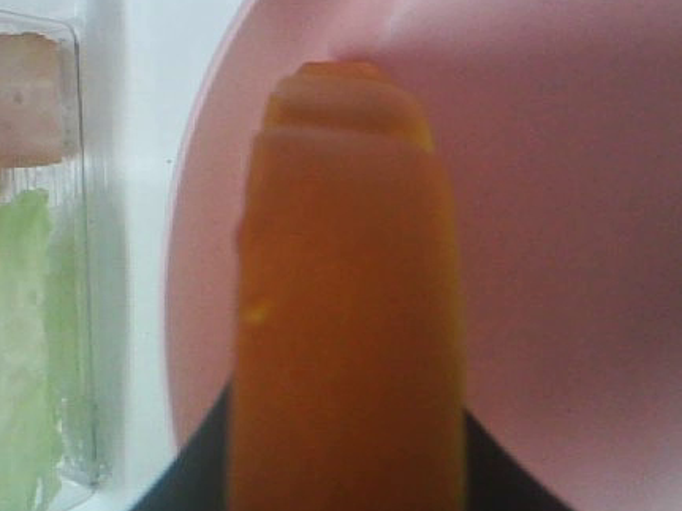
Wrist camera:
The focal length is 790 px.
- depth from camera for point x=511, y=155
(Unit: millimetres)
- 161 millimetres
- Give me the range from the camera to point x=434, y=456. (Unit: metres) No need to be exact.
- 0.07 metres
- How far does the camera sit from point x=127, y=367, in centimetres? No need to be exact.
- 28 centimetres
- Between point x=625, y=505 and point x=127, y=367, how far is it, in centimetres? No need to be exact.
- 18 centimetres
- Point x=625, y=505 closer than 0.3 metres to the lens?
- yes
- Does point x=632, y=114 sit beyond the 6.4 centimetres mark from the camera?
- yes
